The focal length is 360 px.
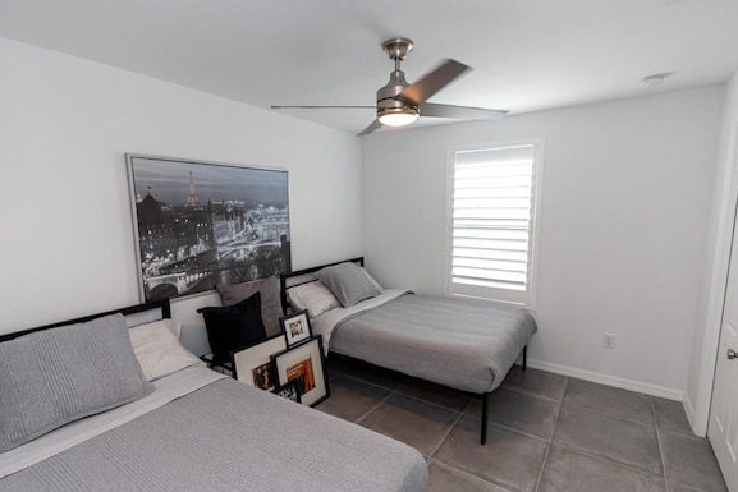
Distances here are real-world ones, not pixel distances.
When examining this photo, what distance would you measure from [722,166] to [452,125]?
81.1 inches

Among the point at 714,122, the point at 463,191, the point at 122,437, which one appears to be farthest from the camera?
the point at 463,191

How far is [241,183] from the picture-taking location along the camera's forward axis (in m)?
2.86

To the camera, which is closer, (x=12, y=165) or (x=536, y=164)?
(x=12, y=165)

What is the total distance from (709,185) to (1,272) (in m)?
4.46

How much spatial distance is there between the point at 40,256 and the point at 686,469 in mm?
3860

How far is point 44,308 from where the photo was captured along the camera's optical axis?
1897 mm

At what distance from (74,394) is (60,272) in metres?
0.76

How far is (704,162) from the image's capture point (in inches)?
105

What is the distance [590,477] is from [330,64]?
9.34 feet

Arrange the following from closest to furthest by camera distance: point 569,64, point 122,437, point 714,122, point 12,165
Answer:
point 122,437, point 12,165, point 569,64, point 714,122

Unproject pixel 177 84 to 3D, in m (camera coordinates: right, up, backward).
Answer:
(-1.32, 1.10, -2.45)

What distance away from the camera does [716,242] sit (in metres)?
2.35

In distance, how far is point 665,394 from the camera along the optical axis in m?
2.91

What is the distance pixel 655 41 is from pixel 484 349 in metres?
1.96

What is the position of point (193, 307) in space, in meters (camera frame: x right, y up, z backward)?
(-1.30, -0.46, -2.61)

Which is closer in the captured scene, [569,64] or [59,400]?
[59,400]

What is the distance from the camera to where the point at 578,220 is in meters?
3.14

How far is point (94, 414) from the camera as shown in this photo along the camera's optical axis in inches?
64.0

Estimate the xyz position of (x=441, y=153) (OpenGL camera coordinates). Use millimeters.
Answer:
(752, 950, -3741)

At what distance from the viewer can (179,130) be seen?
8.17 ft

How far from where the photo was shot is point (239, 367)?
7.77 feet
